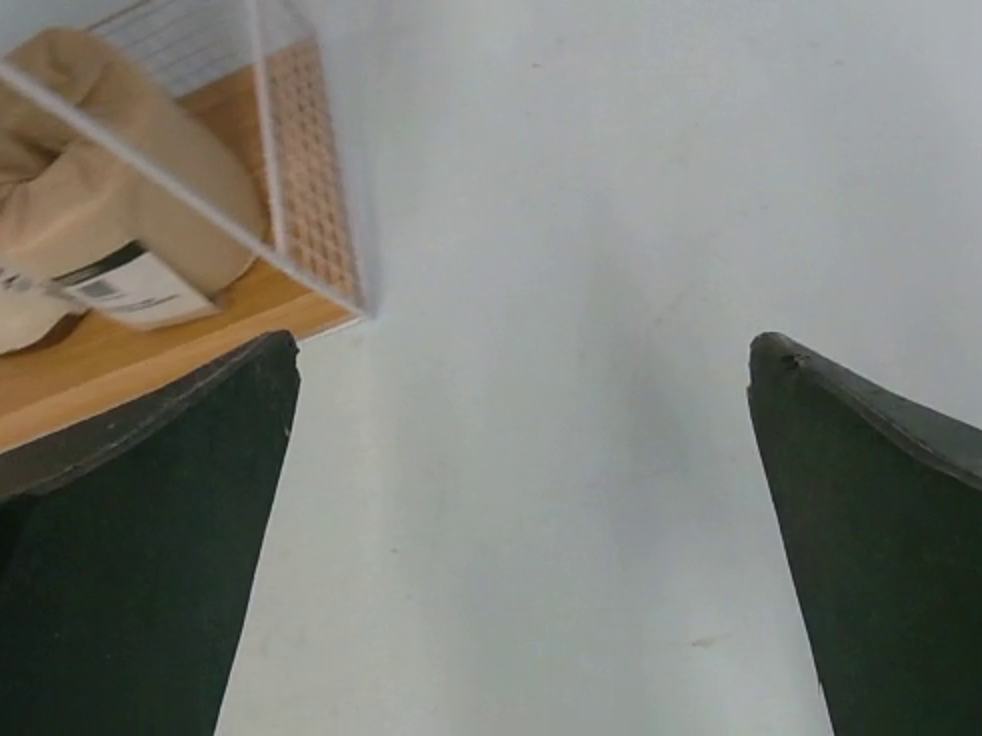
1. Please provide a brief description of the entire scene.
Two dark gripper fingers extend into view from the left and right above a pale, mostly bare surface. In the upper left, a container with a wooden base and transparent sides holds a tan, bundled item with a printed white label, and part of a lighter item is visible beside it.
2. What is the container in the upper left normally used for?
Holding or displaying items
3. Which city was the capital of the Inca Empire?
The capital of the Inca Empire was Cusco.
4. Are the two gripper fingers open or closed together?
Open, spread apart
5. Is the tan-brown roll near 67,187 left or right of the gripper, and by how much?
About 183 millimetres left.
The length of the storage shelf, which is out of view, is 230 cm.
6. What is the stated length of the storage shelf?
230 cm
